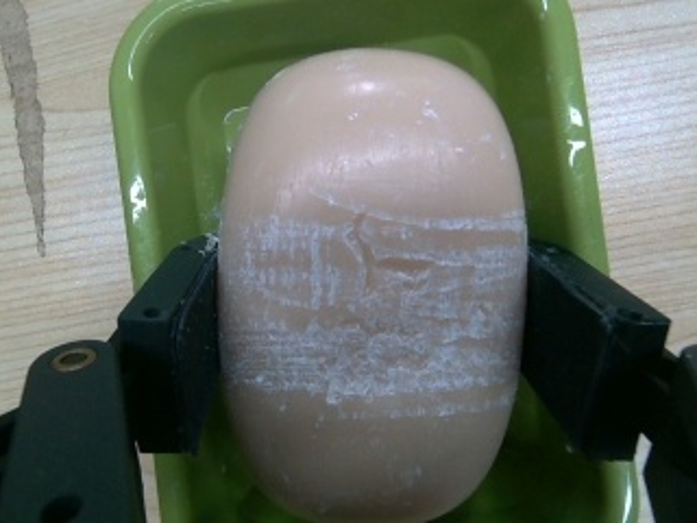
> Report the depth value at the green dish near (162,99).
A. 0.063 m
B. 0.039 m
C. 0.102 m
C
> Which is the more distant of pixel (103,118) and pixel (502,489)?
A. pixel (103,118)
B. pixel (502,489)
A
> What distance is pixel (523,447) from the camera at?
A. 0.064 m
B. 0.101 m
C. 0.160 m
B
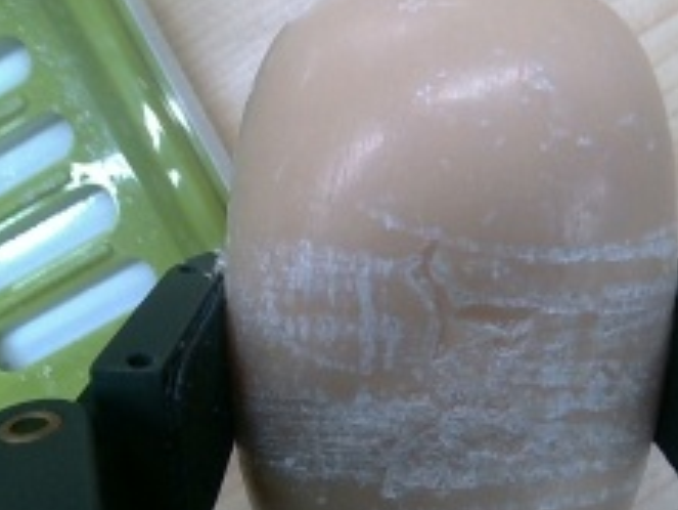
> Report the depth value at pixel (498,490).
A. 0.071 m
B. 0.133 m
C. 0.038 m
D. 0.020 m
A
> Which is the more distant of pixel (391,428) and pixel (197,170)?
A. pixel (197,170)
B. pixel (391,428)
A
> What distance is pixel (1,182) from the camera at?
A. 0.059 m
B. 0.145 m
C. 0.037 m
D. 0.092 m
B
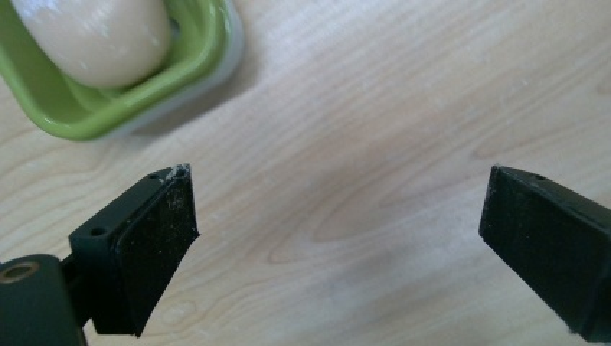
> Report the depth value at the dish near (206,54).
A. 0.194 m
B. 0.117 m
B
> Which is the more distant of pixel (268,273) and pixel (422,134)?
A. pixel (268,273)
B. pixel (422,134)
A
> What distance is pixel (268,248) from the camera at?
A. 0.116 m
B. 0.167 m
B
